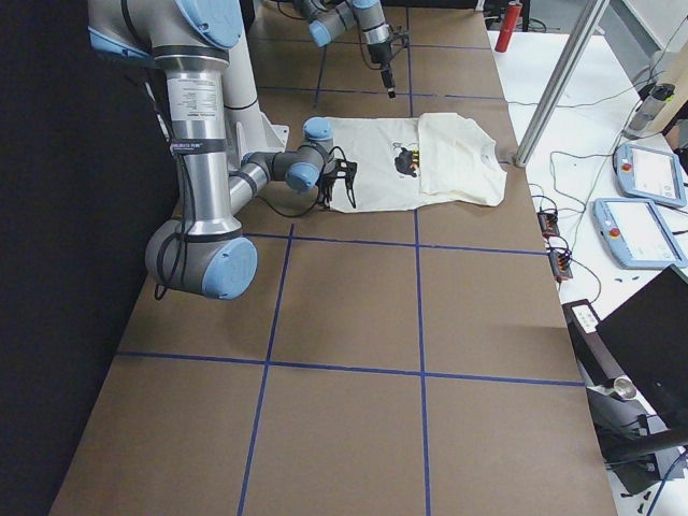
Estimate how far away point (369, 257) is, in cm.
121.4
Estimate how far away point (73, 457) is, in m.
0.902
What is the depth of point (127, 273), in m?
1.150
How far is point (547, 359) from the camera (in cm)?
102.6
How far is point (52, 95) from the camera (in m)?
0.809
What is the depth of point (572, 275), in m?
1.294
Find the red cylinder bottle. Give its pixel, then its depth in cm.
(513, 15), 195.1 cm
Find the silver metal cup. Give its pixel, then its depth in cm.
(624, 385), 107.0 cm
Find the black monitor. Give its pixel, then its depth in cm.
(647, 334), 86.9 cm
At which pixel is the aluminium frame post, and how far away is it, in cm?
(588, 18), 102.2 cm
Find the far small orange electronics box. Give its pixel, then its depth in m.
(547, 220), 1.382 m
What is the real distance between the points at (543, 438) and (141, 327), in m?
1.049
